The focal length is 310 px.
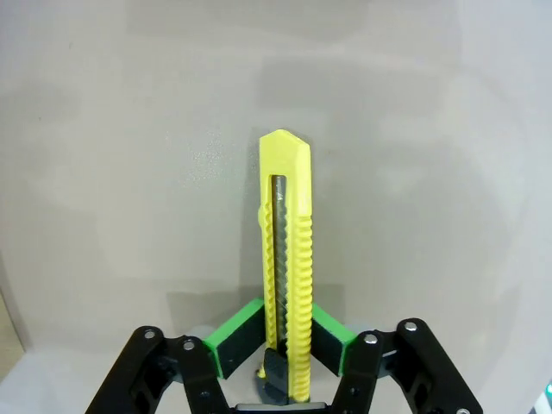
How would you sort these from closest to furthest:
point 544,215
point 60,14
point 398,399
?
point 60,14
point 544,215
point 398,399

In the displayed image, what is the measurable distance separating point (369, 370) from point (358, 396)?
0.013 metres

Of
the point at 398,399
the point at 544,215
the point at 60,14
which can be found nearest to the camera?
the point at 60,14

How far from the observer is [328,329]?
0.120 metres

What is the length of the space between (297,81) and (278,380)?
0.133 m

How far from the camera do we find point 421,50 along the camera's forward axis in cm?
11.4

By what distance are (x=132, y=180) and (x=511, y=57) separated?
0.639 ft

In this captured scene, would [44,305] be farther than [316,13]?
Yes

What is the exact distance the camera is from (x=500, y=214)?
0.135 meters

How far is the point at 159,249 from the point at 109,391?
0.071 metres

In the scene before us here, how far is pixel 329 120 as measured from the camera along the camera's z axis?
0.404 ft

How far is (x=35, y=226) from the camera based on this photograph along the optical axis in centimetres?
13.4

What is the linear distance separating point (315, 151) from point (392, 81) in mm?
46

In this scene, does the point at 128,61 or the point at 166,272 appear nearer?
the point at 128,61

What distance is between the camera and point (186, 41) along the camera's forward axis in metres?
0.113

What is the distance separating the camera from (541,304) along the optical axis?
0.154 meters

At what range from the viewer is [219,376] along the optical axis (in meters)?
0.116

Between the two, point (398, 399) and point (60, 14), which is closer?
point (60, 14)

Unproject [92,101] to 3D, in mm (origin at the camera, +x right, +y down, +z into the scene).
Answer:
(-83, -51, 118)

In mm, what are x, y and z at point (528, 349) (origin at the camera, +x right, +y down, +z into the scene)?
(191, 103, 166)

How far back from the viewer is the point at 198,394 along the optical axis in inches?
3.33

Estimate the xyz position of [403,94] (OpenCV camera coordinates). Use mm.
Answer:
(54, -51, 120)

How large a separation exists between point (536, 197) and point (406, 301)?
9.7 cm
